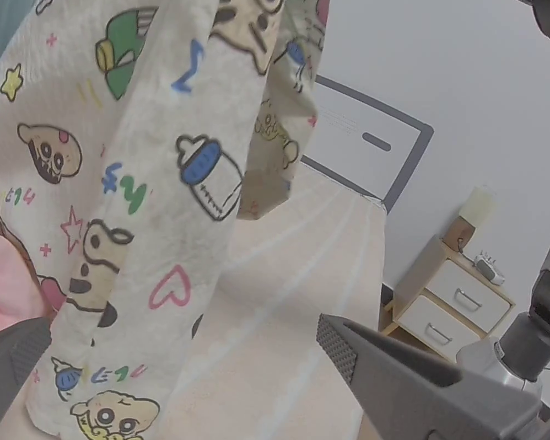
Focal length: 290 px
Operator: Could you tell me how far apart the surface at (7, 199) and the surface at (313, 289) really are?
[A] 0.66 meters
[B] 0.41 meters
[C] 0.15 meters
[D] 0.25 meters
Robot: B
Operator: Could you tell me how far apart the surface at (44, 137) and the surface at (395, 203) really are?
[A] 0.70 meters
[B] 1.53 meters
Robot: B
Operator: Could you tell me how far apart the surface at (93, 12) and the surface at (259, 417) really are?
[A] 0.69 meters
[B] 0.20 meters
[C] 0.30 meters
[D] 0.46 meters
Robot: C
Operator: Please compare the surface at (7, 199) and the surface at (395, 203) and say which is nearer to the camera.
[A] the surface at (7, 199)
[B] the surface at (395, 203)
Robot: A
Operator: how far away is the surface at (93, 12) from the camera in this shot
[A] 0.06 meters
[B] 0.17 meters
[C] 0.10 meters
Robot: C
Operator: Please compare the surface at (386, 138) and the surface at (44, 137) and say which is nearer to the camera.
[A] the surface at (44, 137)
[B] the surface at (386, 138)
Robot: A
